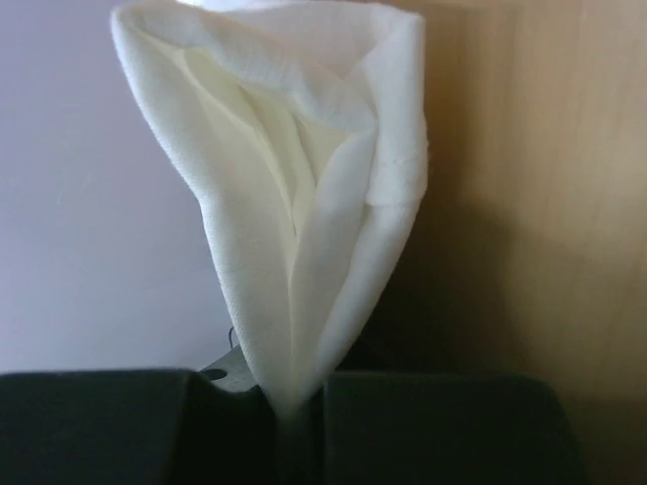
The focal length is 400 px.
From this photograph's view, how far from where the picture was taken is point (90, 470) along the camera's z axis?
29 mm

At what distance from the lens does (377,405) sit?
32mm

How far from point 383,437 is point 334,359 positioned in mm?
53

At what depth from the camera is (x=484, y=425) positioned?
0.031 meters

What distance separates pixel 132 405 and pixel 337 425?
0.017 m

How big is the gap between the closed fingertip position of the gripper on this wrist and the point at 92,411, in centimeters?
11.8

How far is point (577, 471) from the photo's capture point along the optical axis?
1.15 inches

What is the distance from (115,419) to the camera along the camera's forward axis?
31 mm

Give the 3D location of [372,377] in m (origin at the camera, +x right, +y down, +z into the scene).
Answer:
(0.004, 0.011, 0.033)

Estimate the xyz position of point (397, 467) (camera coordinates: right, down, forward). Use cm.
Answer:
(0.5, 1.6, 2.9)

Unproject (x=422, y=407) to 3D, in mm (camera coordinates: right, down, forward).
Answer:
(8, 13, 32)

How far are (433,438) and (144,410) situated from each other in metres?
0.023

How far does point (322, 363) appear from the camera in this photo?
8.0 centimetres

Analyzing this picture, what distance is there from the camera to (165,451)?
30 mm

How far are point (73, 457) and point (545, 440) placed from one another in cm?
3.6

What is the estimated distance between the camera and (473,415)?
1.23 inches

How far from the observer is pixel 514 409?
0.031 metres

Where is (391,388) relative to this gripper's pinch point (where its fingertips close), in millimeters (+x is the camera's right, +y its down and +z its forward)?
(11, -8, -117)
